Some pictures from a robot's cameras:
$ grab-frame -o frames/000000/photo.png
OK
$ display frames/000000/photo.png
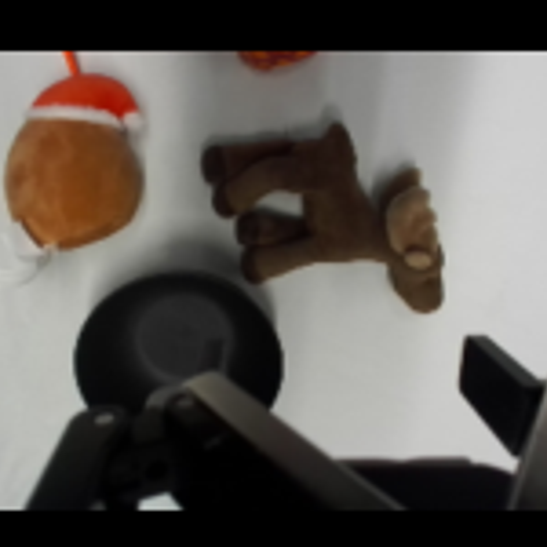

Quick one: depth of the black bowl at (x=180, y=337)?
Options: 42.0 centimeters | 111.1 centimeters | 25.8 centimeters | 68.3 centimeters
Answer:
42.0 centimeters
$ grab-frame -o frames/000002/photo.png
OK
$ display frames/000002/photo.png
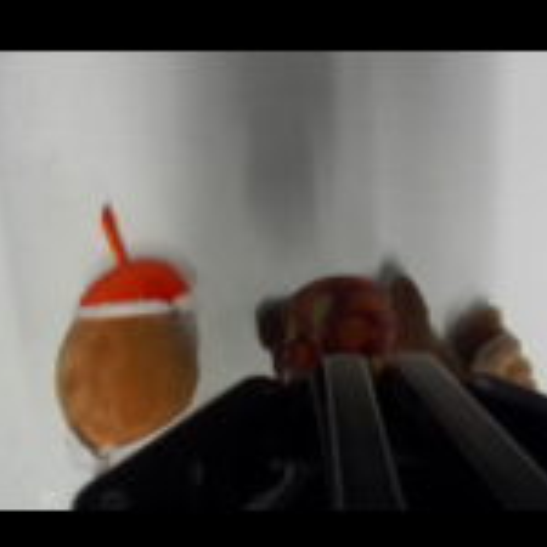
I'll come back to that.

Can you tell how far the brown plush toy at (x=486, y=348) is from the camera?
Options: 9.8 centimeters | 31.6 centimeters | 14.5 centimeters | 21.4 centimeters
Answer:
31.6 centimeters
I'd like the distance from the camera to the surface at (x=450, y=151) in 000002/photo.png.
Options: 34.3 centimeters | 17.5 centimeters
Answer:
34.3 centimeters
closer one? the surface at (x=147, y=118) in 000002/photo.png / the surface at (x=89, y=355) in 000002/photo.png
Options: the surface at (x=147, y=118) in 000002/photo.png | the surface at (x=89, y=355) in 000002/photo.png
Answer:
the surface at (x=89, y=355) in 000002/photo.png
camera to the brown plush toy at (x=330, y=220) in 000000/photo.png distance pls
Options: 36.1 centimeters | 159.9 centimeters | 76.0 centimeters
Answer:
36.1 centimeters
